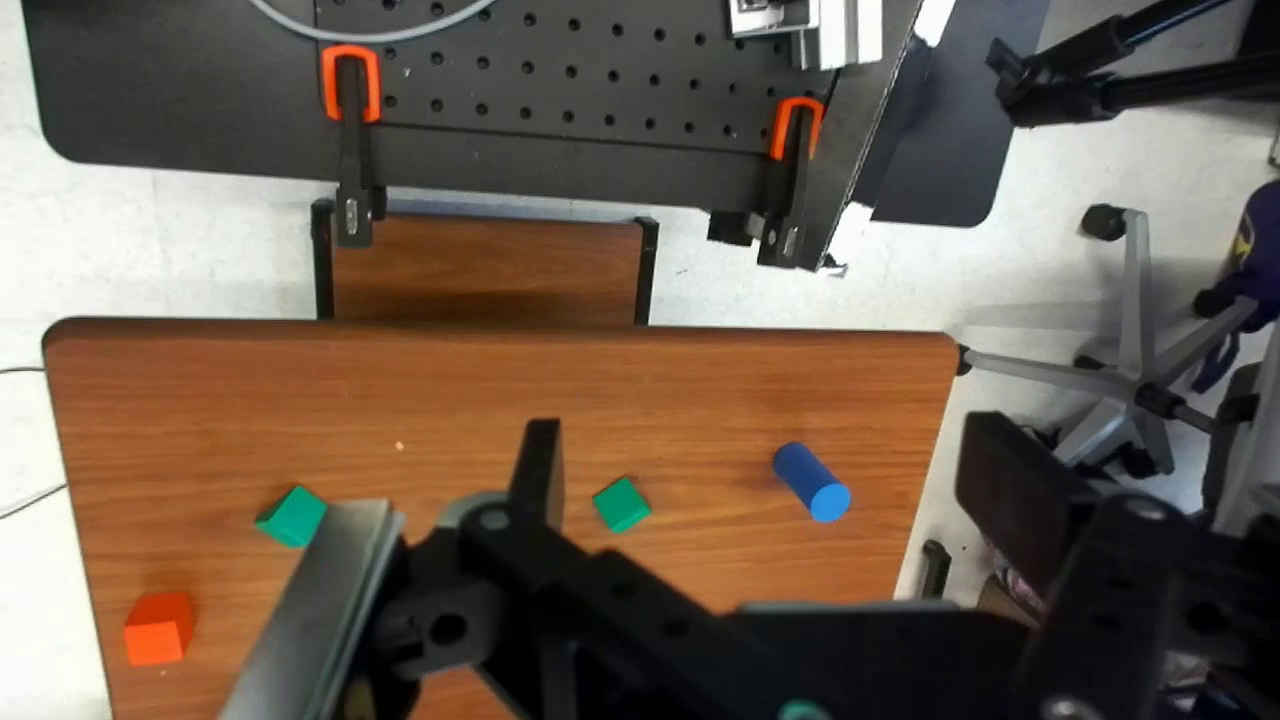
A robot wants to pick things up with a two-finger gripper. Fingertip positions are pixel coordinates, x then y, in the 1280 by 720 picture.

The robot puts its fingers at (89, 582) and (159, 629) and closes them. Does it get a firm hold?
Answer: No

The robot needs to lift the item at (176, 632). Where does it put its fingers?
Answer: [[121, 620], [211, 613]]

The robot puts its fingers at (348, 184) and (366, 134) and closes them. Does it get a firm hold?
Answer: No

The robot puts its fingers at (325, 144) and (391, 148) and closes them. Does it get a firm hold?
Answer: Yes

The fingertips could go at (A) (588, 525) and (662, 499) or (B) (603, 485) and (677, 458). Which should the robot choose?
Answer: A

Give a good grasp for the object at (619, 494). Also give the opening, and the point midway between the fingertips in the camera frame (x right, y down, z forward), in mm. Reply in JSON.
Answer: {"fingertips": [[593, 525], [652, 483]], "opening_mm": 53, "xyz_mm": [-13, 102, 528]}

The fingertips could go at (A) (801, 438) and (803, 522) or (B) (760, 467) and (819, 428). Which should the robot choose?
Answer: A

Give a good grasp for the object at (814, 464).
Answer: [[783, 501], [838, 457]]

